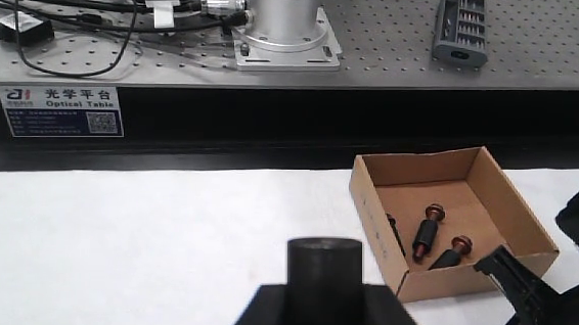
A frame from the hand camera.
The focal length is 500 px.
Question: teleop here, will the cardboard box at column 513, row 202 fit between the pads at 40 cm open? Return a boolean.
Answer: true

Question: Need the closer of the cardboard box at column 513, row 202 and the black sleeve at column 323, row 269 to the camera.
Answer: black sleeve

